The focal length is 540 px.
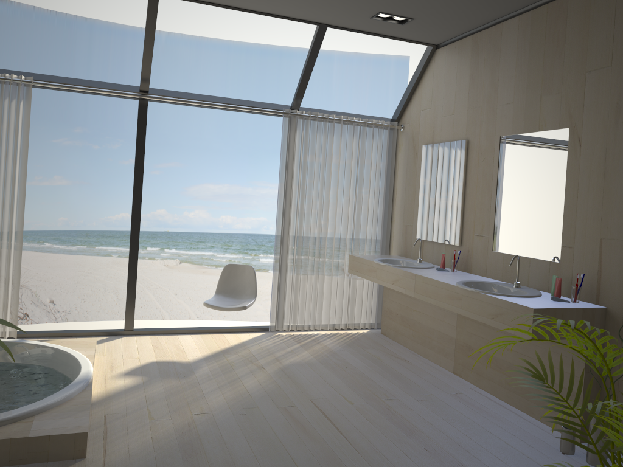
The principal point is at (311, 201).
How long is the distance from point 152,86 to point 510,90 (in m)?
12.2

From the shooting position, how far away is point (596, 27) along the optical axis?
10.8 ft

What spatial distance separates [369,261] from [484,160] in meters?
1.32

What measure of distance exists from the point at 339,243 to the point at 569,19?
8.94 ft

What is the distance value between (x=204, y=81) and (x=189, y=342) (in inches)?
450

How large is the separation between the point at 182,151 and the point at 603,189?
505 inches

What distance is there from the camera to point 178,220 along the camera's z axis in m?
14.8

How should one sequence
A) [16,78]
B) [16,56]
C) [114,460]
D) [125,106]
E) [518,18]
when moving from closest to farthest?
[114,460] < [518,18] < [16,78] < [16,56] < [125,106]

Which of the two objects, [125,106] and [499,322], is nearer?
[499,322]

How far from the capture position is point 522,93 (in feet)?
12.6

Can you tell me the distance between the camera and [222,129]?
15.0m

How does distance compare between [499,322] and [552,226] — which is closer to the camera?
[499,322]

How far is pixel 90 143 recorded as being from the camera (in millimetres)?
13960

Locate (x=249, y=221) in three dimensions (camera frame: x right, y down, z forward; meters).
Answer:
(-1.76, 0.58, 15.20)

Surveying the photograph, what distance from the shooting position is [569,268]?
337 centimetres

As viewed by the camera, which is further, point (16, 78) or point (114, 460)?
point (16, 78)

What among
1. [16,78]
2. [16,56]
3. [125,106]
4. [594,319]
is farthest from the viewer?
[125,106]

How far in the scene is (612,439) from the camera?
145cm

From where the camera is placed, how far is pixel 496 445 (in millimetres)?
2963

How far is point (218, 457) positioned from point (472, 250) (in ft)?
8.31

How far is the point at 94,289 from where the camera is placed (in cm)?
1412

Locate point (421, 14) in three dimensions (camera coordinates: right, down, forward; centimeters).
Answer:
(85, -143, 413)

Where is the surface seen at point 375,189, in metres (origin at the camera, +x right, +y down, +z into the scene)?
(0.63, -0.12, 5.38)
